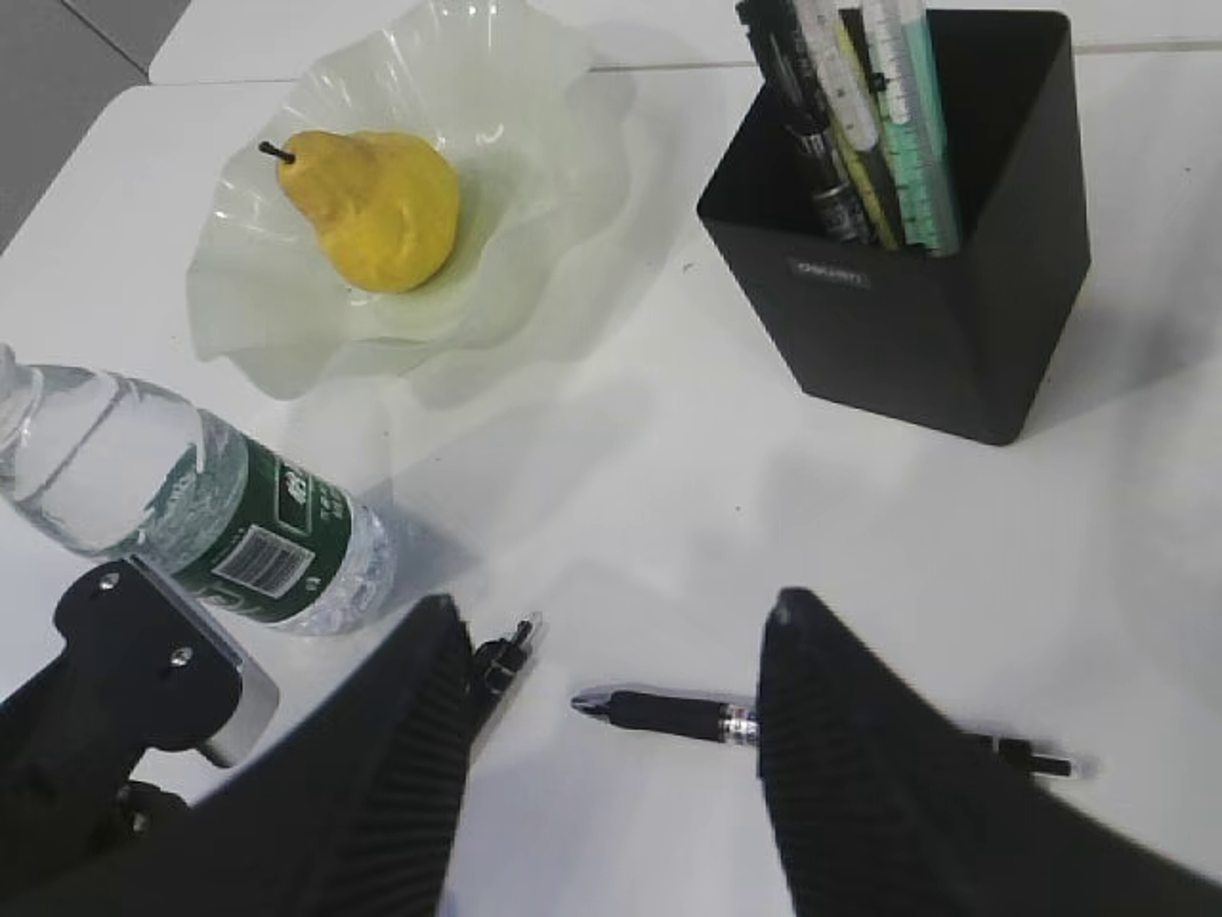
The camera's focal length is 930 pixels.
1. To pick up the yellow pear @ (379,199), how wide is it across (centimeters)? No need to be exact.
7 cm or so.
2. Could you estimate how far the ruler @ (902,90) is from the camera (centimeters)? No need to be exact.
Looks like 25 cm.
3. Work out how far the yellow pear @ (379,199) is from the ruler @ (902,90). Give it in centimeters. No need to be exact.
24 cm or so.
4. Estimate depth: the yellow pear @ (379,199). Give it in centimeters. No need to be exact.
Somewhere near 41 cm.
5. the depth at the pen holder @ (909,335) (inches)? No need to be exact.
About 10 in from the camera.
